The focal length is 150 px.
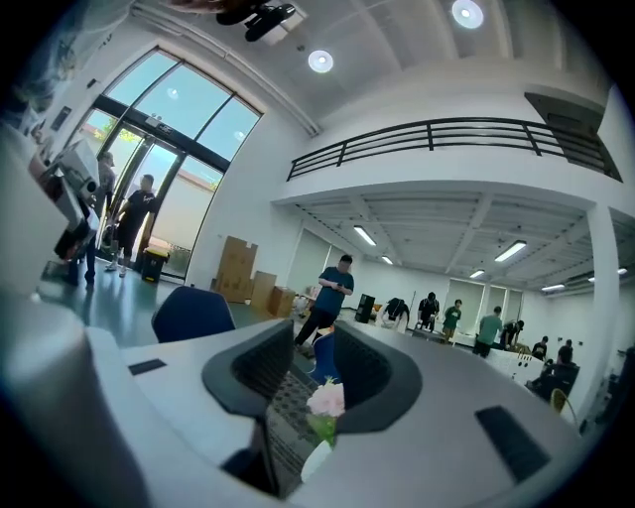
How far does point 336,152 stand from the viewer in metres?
2.743

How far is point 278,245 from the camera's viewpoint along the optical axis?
3.919 m

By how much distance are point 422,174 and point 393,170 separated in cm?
36.6

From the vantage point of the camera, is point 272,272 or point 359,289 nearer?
point 272,272

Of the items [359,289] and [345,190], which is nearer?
[345,190]

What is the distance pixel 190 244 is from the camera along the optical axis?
2592mm

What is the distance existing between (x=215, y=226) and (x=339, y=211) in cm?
280.2

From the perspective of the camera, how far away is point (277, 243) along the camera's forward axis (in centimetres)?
388.3

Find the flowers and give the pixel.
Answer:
(327,400)

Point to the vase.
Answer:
(316, 462)

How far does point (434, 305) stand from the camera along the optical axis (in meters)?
2.945

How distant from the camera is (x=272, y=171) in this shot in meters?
3.402

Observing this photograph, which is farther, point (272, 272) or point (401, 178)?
point (272, 272)

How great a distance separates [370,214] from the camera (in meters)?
2.987

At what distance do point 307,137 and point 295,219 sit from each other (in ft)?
8.456

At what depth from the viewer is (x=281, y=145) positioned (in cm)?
341.0

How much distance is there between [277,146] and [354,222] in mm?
2839

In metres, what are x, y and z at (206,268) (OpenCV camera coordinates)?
(-2.258, 0.347, 2.696)

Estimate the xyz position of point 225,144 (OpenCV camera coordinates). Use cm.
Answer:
(-204.6, -241.8, 266.6)
